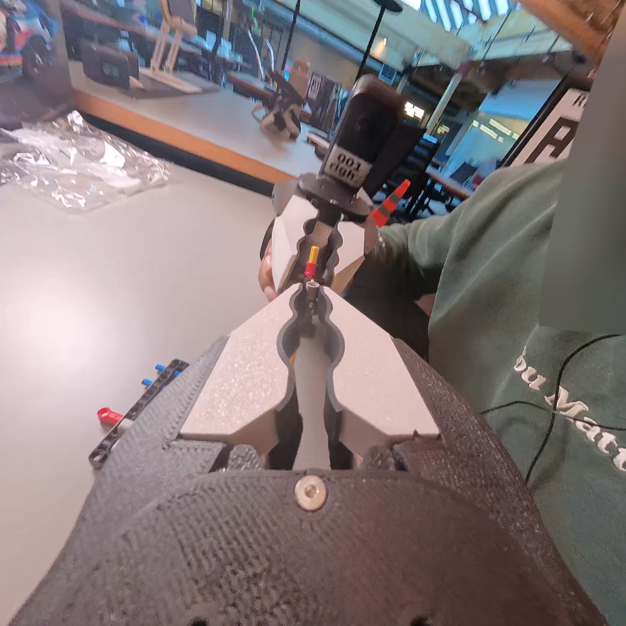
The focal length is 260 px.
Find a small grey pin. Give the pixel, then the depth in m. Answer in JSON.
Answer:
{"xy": [311, 287], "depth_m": 0.144}

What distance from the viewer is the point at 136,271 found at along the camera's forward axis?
296 millimetres

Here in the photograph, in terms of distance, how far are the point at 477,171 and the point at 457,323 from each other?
17.587 feet

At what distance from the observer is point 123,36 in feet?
7.931

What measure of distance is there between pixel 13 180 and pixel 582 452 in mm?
628

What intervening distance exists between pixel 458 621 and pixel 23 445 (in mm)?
235

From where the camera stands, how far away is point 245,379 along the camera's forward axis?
79 mm

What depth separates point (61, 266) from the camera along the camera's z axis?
0.867 feet

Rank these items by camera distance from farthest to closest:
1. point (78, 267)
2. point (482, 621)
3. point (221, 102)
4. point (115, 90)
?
point (221, 102), point (115, 90), point (78, 267), point (482, 621)

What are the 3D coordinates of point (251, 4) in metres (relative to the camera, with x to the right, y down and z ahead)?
(-0.996, -4.967, 4.232)

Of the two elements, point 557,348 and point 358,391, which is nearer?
point 358,391

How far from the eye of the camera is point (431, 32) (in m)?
4.751

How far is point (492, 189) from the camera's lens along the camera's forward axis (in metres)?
0.315

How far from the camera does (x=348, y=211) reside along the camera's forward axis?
9.19 inches

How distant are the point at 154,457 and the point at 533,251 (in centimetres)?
32.0

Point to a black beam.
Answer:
[149, 399]

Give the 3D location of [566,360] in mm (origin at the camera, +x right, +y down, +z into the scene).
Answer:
(186, 35, 193)

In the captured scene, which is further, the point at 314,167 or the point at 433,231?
the point at 314,167

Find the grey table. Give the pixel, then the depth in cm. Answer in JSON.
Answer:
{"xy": [101, 288], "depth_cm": 26.4}

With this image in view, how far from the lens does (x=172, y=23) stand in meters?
0.768
